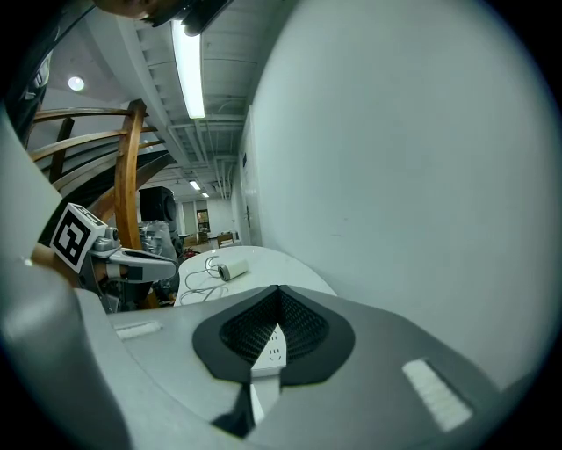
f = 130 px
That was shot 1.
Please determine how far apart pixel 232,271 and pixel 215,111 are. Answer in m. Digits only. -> 2.03
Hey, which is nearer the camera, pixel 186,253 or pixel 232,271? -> pixel 232,271
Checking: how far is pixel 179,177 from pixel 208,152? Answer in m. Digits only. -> 1.67
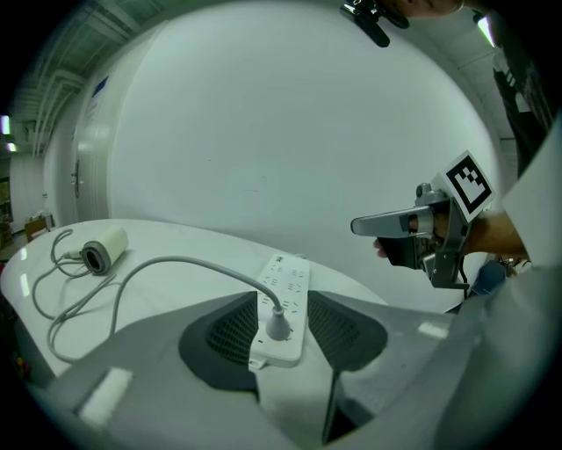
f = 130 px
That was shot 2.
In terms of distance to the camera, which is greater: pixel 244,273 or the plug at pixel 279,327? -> pixel 244,273
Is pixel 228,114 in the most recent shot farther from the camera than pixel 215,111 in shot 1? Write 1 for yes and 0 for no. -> 0
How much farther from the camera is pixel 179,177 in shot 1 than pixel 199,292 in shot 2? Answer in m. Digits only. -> 2.96
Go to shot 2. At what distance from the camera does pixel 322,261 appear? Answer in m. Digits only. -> 0.50
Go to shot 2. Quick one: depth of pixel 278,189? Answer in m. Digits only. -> 0.43
